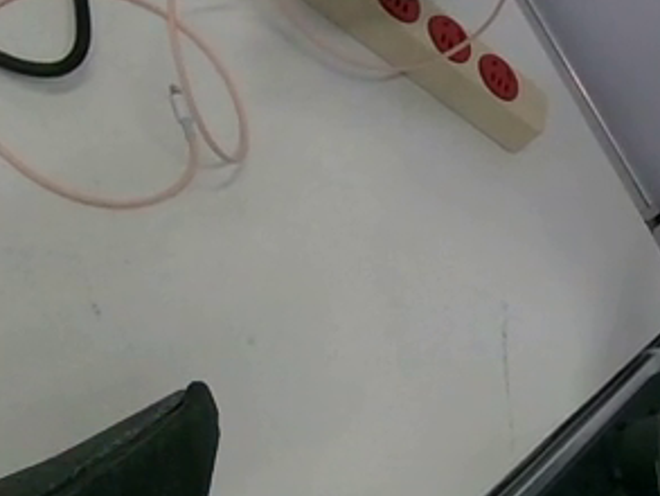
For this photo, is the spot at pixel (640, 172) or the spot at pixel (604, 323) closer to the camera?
The spot at pixel (604, 323)

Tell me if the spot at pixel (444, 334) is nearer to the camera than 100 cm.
Yes

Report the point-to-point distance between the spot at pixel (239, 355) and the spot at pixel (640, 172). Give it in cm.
49.6 cm

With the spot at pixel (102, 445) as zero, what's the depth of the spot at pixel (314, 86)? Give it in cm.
42.6 cm

